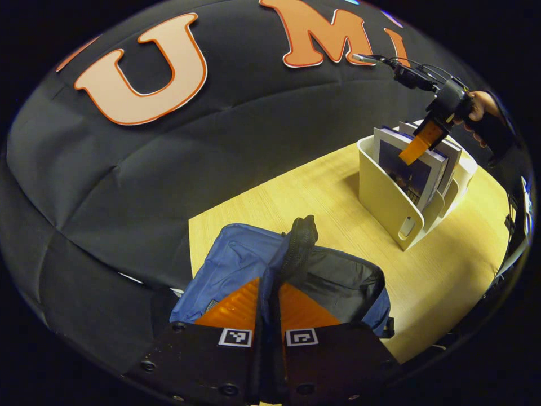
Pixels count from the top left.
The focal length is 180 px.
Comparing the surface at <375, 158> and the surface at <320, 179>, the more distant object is the surface at <320, 179>.
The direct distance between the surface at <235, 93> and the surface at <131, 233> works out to 22.8 inches.
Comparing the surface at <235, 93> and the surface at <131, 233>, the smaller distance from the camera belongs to the surface at <235, 93>.
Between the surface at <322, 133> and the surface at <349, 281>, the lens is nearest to the surface at <349, 281>.
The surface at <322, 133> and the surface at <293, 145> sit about 4.6 inches from each other.
